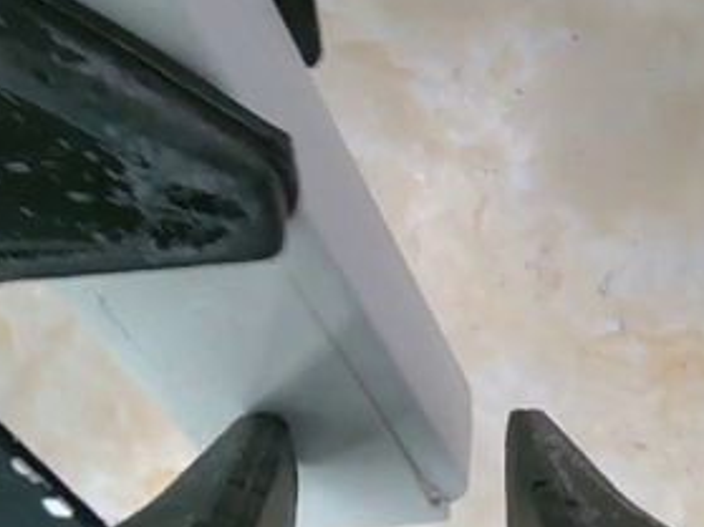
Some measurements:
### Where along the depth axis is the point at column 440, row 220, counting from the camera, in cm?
About 30.2cm.

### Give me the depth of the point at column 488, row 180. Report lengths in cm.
About 29.4cm.

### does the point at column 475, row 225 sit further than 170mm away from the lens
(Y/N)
Y.

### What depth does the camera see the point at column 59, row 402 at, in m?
About 0.361m.

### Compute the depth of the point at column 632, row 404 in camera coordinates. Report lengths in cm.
About 29.6cm.

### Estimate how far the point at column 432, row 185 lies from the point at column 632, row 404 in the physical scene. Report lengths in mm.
About 82mm.

